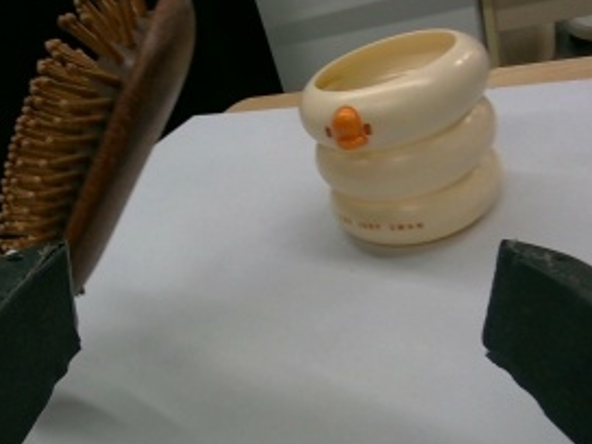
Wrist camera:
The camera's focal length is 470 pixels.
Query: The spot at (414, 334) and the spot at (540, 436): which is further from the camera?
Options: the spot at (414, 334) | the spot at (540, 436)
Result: the spot at (414, 334)
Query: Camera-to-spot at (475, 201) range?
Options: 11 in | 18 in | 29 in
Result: 11 in
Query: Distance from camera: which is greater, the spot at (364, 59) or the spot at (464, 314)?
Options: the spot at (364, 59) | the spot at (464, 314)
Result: the spot at (364, 59)
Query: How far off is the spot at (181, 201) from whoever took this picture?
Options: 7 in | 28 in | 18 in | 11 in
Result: 18 in
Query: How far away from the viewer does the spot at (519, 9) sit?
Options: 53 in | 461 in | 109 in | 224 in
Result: 53 in
